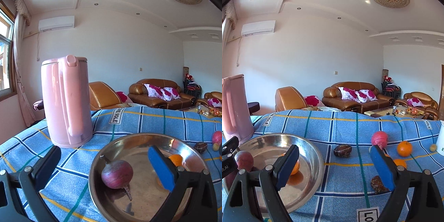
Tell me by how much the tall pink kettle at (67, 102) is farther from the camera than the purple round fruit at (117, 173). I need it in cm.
2.5cm

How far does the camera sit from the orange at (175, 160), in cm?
15.0cm

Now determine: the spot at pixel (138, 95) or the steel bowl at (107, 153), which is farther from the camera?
The spot at pixel (138, 95)

